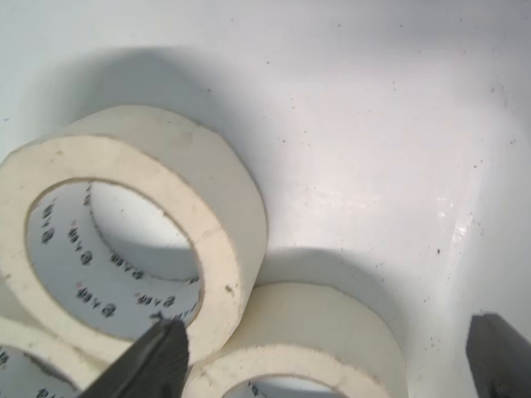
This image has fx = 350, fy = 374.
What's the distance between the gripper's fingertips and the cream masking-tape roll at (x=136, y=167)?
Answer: Something like 9.1 cm.
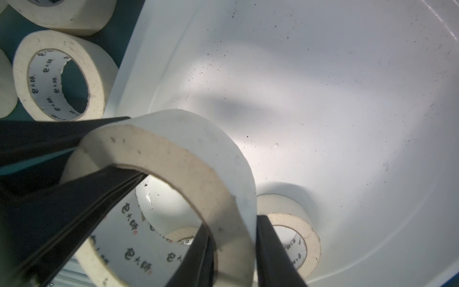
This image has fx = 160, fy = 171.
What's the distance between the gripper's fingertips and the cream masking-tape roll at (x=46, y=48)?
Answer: Something like 27.2 cm.
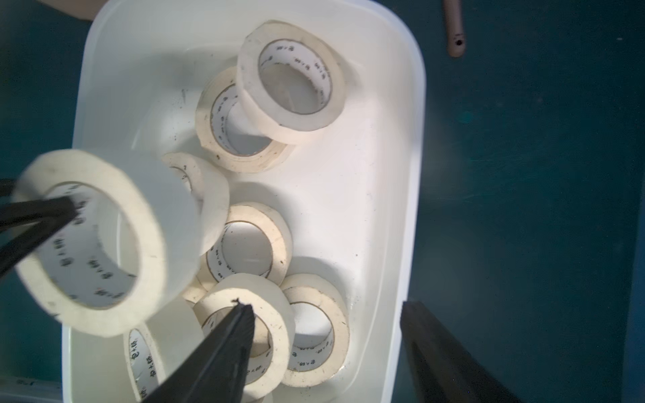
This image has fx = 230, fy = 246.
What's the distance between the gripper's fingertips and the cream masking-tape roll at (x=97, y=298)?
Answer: Something like 16.4 cm.
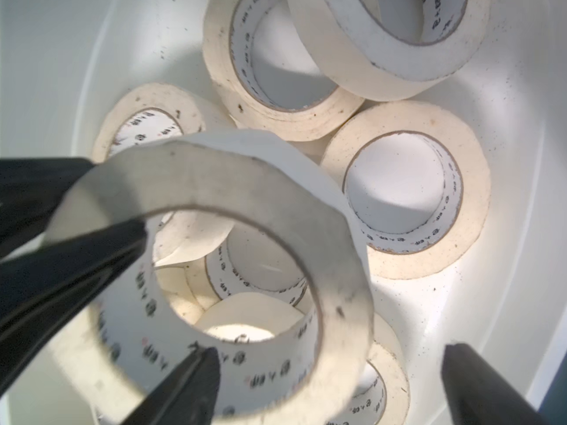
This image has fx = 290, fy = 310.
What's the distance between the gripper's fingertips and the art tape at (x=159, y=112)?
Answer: Something like 18.5 cm.
